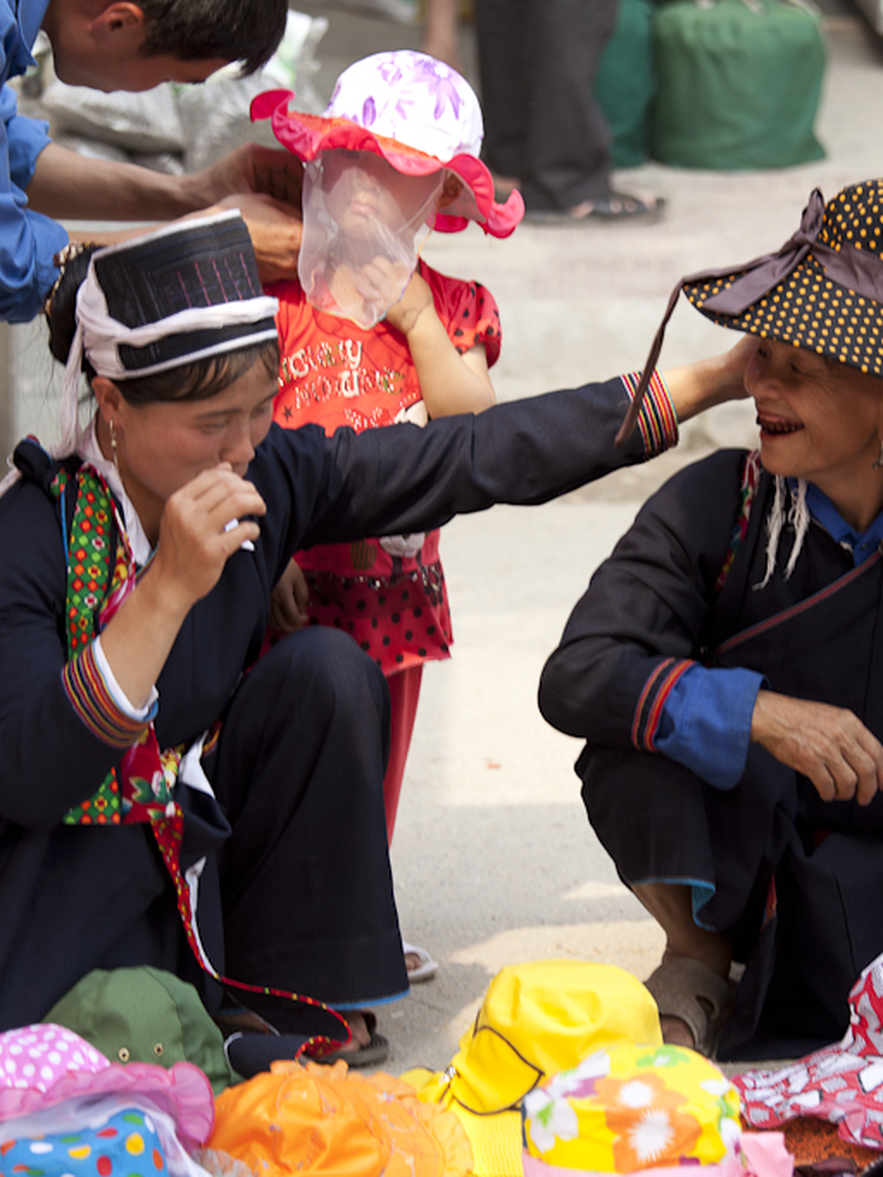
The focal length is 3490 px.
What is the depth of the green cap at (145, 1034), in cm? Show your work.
Endpoints: (45, 1016), (238, 1080)
True span ≈ 24.9 cm
Span in pixels = √((238 − 45)² + (1080 − 1016)²) = 203 px
Depth = focal length × true span ÷ span in pixels = 3490 × 24.9 ÷ 203 = 428.1 cm
